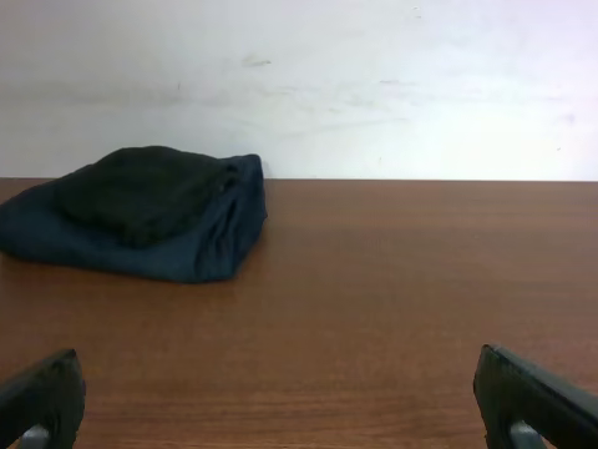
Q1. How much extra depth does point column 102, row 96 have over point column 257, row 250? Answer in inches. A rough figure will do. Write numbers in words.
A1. four inches

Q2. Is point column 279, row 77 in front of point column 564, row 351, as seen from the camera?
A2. no

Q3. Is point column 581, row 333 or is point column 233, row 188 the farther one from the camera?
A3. point column 233, row 188

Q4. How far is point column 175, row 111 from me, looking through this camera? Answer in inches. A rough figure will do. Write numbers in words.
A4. twenty-three inches

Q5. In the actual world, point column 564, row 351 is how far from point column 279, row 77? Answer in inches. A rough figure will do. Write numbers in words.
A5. eighteen inches

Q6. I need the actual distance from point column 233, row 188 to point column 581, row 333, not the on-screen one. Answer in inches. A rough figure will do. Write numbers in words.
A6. fifteen inches

